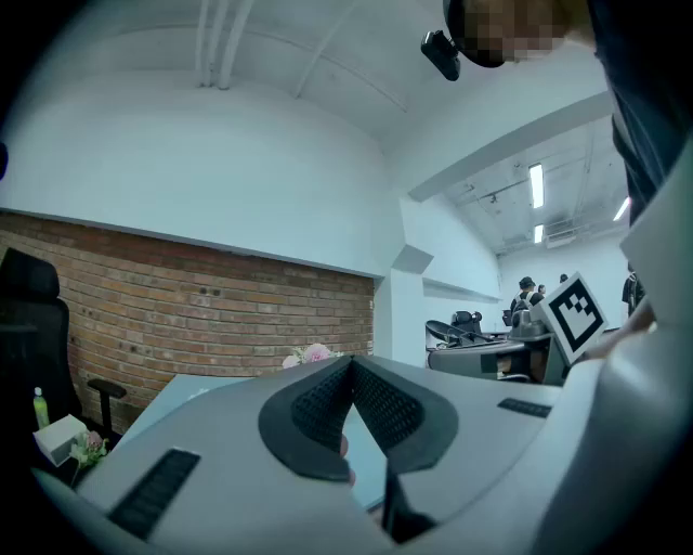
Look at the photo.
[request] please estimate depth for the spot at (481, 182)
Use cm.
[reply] Around 196.9 cm.
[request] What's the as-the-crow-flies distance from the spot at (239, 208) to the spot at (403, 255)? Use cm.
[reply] It's about 108.3 cm.
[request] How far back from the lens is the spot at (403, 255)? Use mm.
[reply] It's about 1164 mm away.
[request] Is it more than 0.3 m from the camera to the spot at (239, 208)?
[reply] Yes.
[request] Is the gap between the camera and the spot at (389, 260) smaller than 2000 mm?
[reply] Yes.
